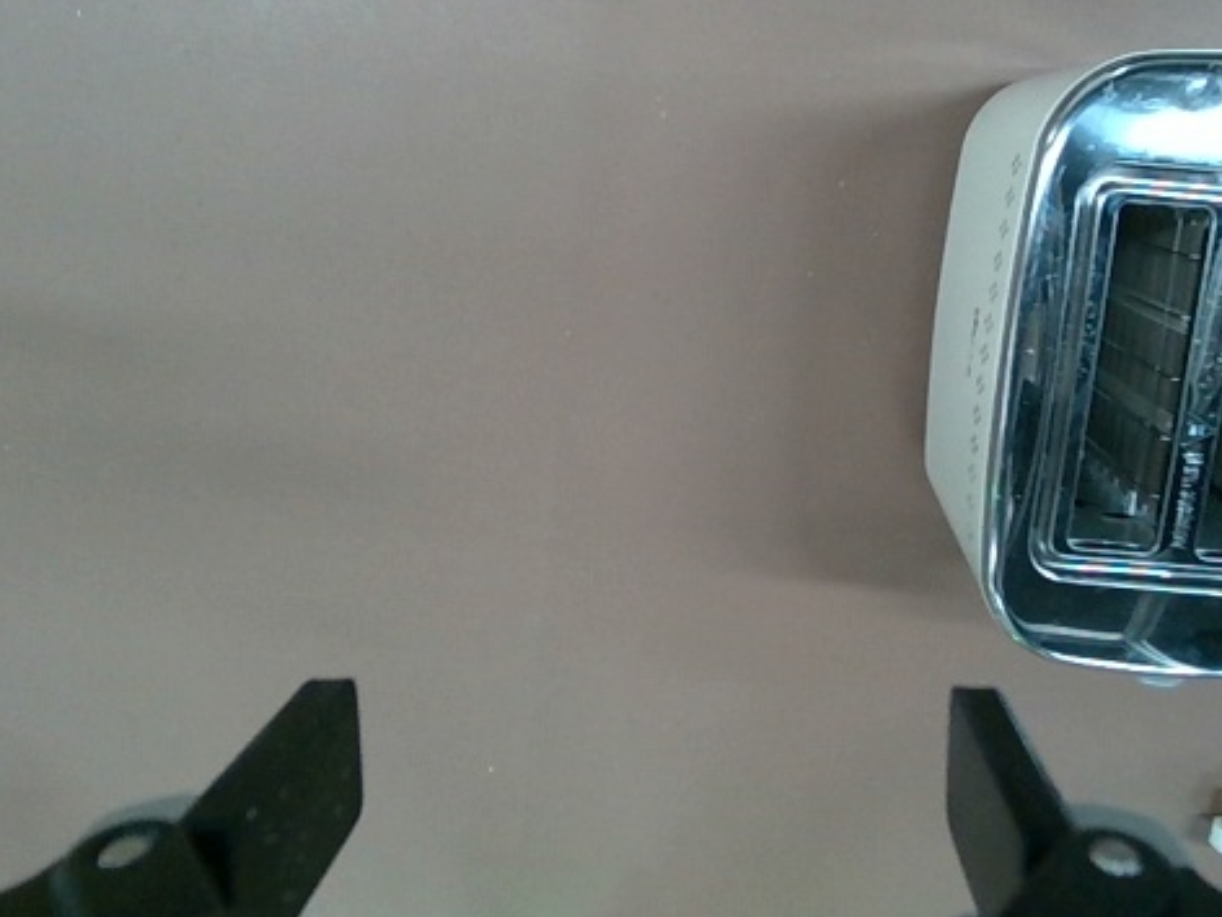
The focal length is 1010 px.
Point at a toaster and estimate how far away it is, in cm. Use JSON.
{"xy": [1192, 229], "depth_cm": 39.0}
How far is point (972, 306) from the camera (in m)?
0.46
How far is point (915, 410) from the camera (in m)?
0.58
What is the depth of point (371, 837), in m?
0.64
